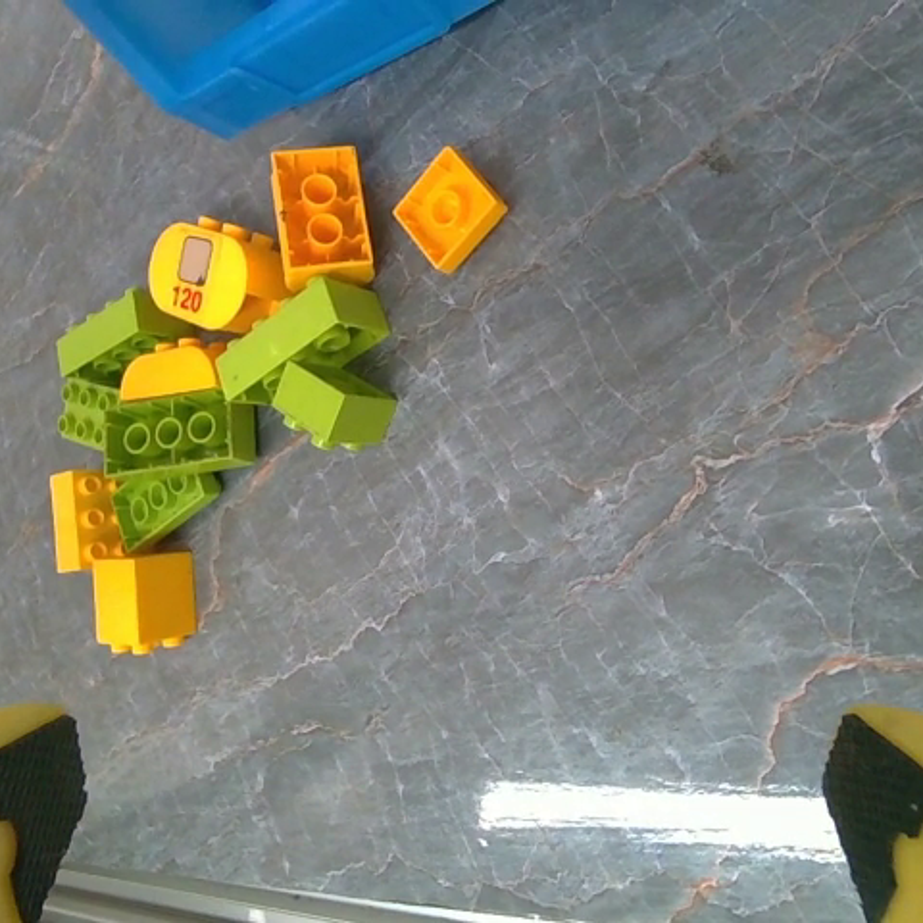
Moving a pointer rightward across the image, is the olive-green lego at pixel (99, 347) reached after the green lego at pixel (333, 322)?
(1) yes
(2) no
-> (2)
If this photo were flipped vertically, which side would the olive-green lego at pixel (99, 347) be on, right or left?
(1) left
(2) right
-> (1)
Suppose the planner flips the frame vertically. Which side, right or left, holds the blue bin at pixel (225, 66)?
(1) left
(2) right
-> (1)
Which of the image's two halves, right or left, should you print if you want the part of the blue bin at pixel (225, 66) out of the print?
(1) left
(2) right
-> (2)
